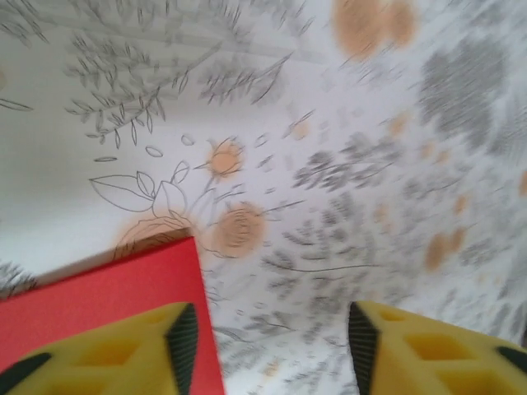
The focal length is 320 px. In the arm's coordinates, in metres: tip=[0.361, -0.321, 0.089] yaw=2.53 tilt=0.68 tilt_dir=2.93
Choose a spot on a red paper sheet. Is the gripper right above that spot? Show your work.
Red paper sheet: at (125, 288)
Spot straight below the gripper: (182, 250)
Error right in the image ≈ -0.026 m
Error up in the image ≈ -0.011 m
Image right, in the arm's axes = (cos(yaw), sin(yaw)) = (cos(2.53), sin(2.53)) = (-0.819, 0.574)
Image up, in the arm's axes = (-sin(yaw), cos(yaw)) = (-0.574, -0.819)
Move = error right × image right + error up × image up = -0.026 × (-0.819, 0.574) + (-0.011) × (-0.574, -0.819) = (0.028, -0.006) m
New position = tip + move = (0.361, -0.321) + (0.028, -0.006) = (0.389, -0.327) m
Length of the move = √(0.028² + (-0.006)²) = 0.029 m
Lined up (within 0.02 m)? 0.029 ≥ 0.02, so no
